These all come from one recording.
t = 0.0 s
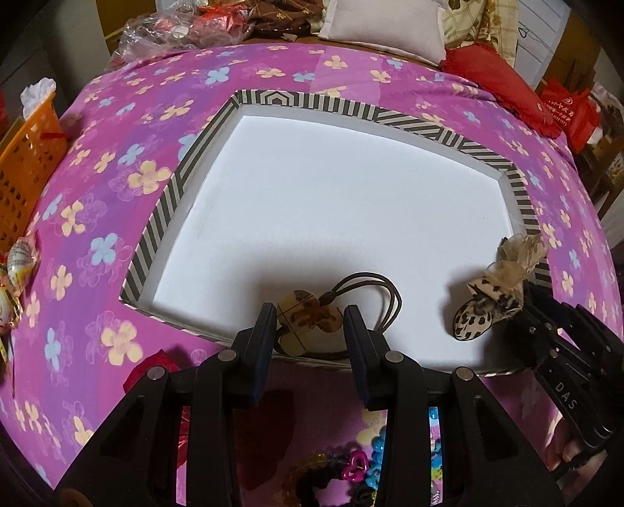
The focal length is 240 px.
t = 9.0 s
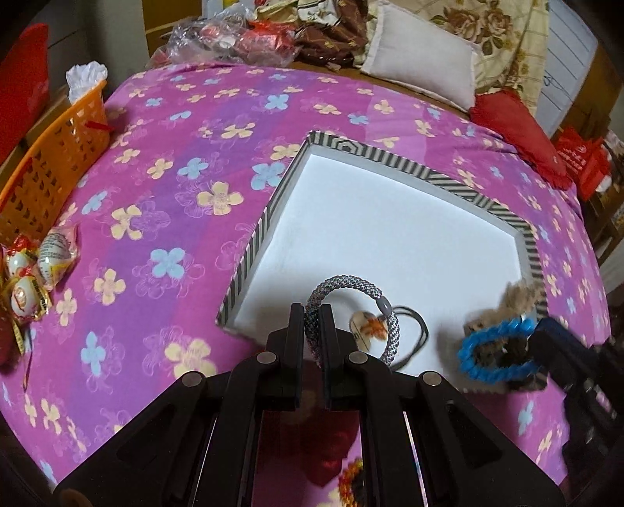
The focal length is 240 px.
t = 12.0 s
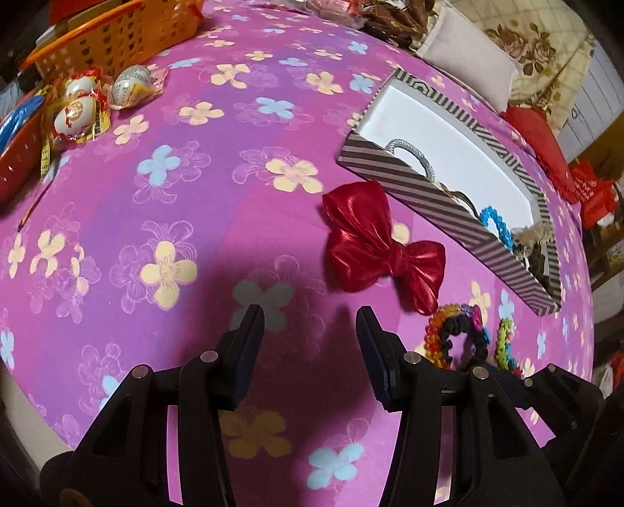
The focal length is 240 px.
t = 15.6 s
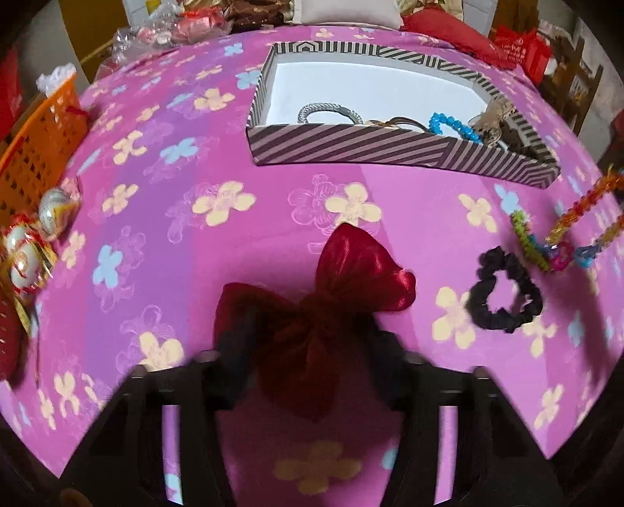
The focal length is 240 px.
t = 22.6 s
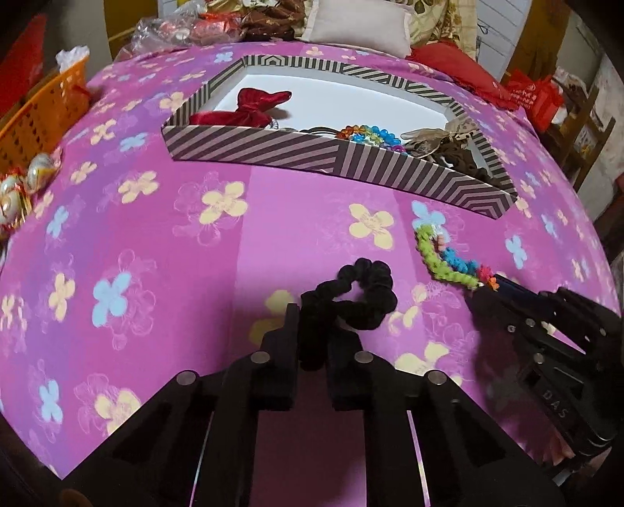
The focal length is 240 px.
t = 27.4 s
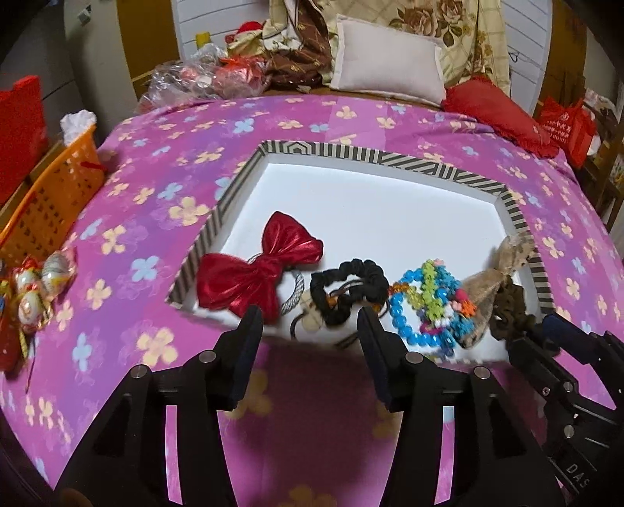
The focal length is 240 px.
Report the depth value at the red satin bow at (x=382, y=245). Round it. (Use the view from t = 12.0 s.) About 6 in.
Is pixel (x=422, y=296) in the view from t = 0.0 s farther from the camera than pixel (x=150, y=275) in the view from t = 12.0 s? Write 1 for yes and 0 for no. 1
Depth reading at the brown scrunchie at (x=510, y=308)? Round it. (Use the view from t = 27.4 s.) About 6 in.
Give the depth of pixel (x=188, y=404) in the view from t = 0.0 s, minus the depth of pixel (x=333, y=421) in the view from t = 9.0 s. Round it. -3 in.
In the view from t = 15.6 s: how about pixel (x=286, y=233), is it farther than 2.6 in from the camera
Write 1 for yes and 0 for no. 1
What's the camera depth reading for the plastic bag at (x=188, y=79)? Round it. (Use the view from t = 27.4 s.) About 23 in.
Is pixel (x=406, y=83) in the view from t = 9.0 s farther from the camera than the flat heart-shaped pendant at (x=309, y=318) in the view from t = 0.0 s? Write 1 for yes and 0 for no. 1
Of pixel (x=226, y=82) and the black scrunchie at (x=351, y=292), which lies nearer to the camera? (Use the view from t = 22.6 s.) The black scrunchie at (x=351, y=292).
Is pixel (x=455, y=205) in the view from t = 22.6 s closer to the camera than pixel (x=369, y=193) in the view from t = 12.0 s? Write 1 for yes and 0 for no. 0
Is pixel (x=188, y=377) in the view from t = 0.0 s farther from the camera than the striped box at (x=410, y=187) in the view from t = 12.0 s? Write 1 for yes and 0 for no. 0
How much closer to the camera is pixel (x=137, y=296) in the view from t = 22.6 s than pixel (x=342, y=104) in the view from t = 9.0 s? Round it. 10 in.
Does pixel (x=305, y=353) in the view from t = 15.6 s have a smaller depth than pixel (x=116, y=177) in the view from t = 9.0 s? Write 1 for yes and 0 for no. 1
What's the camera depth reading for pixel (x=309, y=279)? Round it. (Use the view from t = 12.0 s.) About 6 in.
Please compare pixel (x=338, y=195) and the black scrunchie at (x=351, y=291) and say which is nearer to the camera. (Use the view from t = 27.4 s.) The black scrunchie at (x=351, y=291).
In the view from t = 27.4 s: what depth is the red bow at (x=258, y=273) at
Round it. About 7 in.
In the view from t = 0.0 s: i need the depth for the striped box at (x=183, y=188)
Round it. About 6 in.
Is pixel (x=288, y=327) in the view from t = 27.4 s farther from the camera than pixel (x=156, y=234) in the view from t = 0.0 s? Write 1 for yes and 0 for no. 1
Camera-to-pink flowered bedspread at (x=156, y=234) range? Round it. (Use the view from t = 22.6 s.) About 6 in.
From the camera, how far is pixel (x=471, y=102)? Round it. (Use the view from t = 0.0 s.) About 13 in.
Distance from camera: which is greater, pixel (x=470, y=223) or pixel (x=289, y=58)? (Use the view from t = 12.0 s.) Pixel (x=289, y=58).
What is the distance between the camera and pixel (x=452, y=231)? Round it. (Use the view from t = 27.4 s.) About 9 in.
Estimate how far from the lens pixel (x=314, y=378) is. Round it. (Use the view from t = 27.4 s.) About 6 in.
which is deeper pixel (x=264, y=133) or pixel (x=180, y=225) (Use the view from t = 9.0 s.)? Pixel (x=264, y=133).
